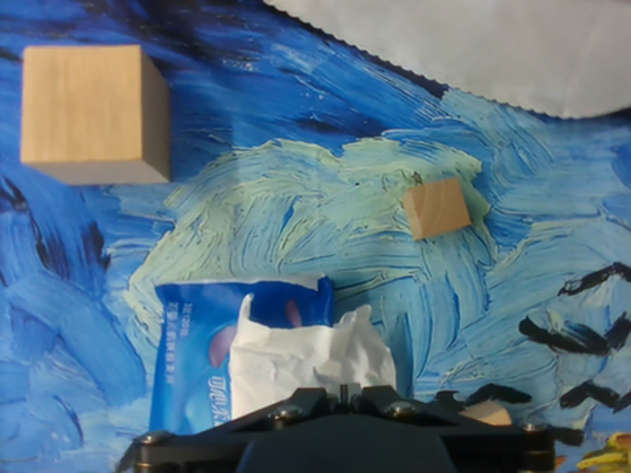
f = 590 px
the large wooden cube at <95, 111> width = 7.4 cm
